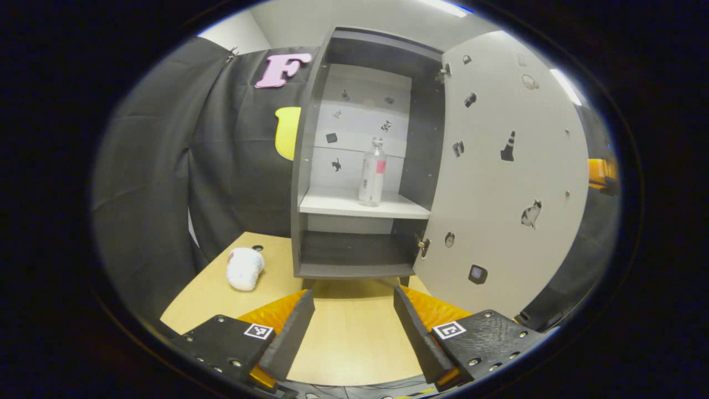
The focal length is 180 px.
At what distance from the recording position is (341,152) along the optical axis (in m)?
0.66

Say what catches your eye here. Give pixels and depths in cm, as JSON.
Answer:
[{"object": "small grey cabinet", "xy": [354, 166], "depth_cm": 68.3}, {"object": "light wooden tabletop", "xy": [354, 333], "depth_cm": 38.1}]

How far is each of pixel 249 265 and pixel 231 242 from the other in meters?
0.53

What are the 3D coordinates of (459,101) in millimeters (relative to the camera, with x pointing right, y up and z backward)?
(269, 297, -317)

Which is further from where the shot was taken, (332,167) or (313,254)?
(332,167)

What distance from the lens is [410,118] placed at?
25.07 inches

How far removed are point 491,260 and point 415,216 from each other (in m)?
0.26

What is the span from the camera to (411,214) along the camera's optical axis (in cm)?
46.2

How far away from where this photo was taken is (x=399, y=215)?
1.494 ft

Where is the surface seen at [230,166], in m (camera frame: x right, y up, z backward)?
(-0.654, 0.225, -0.758)

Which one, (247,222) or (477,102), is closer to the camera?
(477,102)

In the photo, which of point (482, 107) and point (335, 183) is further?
point (335, 183)

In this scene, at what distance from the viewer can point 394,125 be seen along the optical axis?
0.65 metres

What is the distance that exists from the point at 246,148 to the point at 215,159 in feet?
0.71

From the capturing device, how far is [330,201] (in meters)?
0.49

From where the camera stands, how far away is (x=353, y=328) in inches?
15.83

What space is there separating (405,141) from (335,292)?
724 mm

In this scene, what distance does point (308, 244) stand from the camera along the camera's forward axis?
24.79 inches
